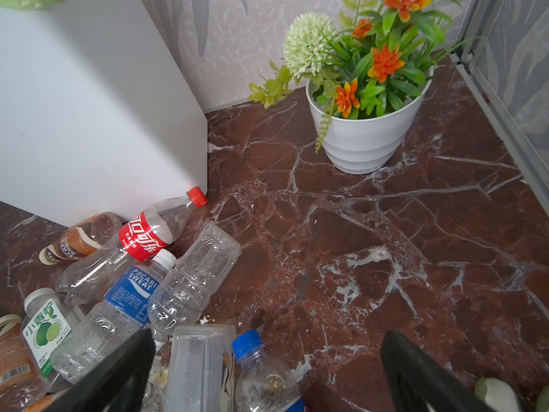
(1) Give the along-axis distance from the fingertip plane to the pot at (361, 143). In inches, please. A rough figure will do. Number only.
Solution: 8
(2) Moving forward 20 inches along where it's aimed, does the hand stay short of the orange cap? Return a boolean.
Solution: false
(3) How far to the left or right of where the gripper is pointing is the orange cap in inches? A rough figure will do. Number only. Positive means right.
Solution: -4
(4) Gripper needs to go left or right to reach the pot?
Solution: right
